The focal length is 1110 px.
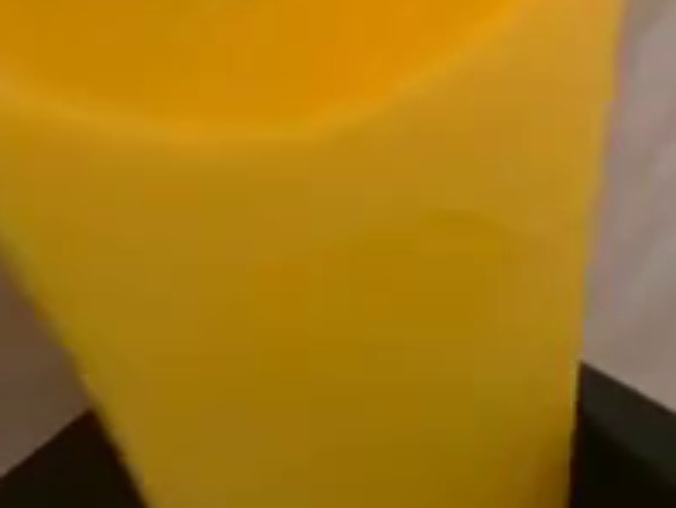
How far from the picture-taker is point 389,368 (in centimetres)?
7.8

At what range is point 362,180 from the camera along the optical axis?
72 mm

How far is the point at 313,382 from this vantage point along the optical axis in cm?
7.7

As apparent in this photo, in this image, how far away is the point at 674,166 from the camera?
0.123 meters

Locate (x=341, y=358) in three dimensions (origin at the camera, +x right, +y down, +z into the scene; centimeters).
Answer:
(0.0, 0.7, 7.6)

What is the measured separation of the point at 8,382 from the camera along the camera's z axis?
0.321 feet

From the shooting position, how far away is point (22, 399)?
0.098 metres

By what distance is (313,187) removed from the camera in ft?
0.233

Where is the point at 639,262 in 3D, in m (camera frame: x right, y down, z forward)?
(0.033, 0.001, 0.123)

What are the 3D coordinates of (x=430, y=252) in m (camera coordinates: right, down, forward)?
(0.006, 0.000, 0.075)

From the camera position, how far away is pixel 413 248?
7.5cm

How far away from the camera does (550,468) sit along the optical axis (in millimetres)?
93

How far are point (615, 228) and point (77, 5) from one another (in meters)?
0.062

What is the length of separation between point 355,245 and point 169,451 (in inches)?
0.76

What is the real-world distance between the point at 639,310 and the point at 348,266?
0.061 m
